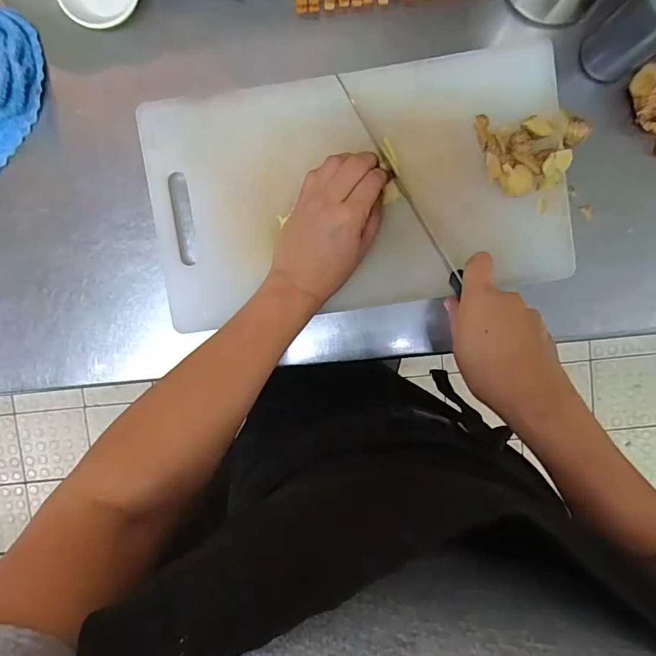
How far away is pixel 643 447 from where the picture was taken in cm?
127.0

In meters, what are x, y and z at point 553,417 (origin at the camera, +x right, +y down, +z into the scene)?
(0.144, 0.057, 0.295)

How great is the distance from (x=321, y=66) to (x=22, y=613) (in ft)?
1.52

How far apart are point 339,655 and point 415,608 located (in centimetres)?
3.5

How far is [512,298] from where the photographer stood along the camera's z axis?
34.3 centimetres

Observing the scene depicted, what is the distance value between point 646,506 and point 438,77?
363 millimetres

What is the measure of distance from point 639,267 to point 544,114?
17.3 centimetres

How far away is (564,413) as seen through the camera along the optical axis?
29.5 cm

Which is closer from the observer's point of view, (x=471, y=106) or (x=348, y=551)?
(x=348, y=551)

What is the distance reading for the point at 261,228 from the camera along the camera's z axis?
421mm

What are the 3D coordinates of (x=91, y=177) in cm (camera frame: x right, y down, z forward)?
(-22.3, -14.2, 43.5)

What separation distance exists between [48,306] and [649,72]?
58.4 cm

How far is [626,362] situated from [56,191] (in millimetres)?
1361

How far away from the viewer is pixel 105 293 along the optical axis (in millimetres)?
444

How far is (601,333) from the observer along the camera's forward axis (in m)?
0.44

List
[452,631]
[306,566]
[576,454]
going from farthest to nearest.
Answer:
[576,454], [306,566], [452,631]

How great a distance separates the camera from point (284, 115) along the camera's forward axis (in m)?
0.41

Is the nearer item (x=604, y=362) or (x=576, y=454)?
(x=576, y=454)

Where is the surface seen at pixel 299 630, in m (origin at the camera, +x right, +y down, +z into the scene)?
(-0.009, 0.099, 0.151)

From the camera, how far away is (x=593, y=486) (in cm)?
27.9

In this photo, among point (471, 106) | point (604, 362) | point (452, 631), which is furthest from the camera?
point (604, 362)

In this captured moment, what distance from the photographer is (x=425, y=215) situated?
0.41 metres

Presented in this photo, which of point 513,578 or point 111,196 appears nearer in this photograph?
point 513,578
